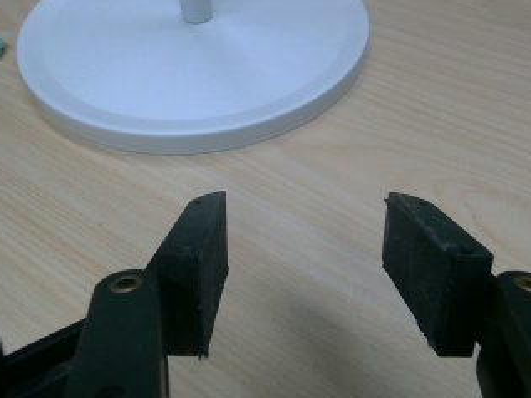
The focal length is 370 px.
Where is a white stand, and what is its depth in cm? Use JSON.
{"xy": [168, 76], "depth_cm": 19.3}
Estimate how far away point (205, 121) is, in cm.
17.3
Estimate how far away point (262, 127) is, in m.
0.173
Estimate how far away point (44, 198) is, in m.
0.161
